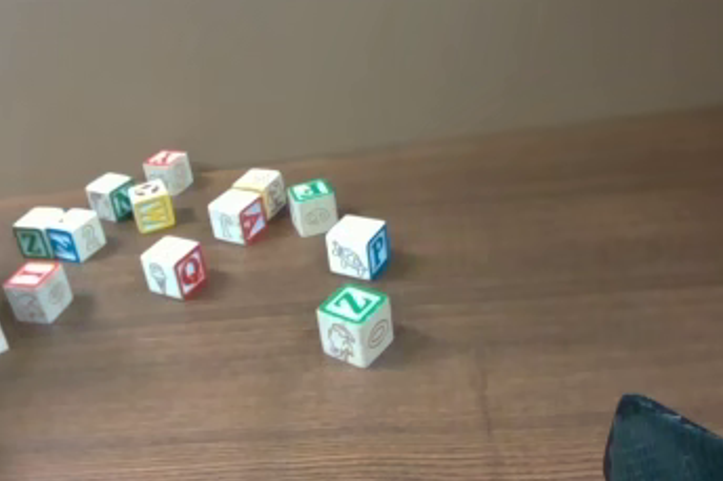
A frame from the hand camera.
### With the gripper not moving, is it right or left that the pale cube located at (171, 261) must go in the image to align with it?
right

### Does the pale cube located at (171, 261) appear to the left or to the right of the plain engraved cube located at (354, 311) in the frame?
left

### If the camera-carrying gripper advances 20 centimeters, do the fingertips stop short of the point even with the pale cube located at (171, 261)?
yep

